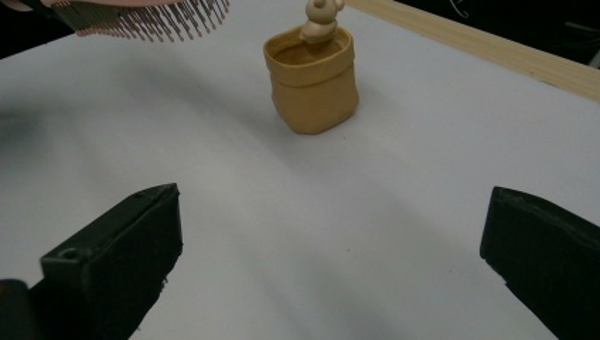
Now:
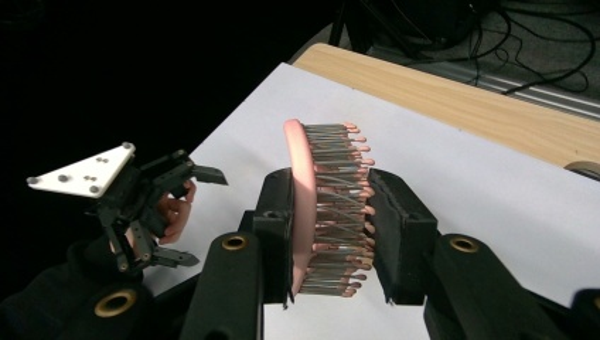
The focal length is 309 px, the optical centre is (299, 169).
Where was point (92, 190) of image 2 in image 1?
out of view
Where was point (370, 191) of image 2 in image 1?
moved
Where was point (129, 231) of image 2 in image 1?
out of view
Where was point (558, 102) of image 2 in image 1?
hidden
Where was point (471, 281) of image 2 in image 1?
on the gripper
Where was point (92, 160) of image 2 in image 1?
out of view
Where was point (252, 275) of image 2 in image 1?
on the gripper
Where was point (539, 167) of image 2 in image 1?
[498, 70]
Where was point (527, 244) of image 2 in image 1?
[479, 128]
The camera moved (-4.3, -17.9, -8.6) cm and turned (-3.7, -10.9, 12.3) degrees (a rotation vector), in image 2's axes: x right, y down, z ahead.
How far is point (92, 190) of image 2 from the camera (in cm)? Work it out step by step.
Same point in image 1: out of view, so can't triangulate
Depth by eye ≈ 27.8 cm
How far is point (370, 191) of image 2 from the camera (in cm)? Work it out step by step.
Same point in image 1: it moved, so can't triangulate
Depth by eye ≈ 9.7 cm
